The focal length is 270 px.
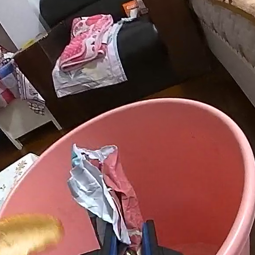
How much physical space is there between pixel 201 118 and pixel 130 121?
0.264 feet

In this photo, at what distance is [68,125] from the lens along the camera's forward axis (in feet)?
5.13

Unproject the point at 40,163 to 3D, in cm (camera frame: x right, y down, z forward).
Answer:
(-9.1, 3.7, 27.2)

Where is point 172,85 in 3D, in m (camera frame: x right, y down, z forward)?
(0.231, -0.219, 1.365)

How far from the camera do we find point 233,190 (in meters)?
0.19

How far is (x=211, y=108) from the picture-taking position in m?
0.20

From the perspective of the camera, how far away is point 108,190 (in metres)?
0.12

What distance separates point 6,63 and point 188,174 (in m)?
1.46

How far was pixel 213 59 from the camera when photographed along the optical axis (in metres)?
1.29

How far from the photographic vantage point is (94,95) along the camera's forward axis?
1418mm

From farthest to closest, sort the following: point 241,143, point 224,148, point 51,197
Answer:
point 51,197
point 224,148
point 241,143

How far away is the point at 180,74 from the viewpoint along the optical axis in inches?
52.34

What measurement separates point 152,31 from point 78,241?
1129 mm

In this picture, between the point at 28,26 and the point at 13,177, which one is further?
the point at 28,26

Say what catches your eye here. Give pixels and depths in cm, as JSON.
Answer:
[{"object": "crumpled wrapper", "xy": [103, 188], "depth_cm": 12.0}]

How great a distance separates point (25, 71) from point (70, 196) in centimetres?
124.7

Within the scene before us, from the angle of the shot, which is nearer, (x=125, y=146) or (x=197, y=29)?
(x=125, y=146)

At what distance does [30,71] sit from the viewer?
1.36 meters
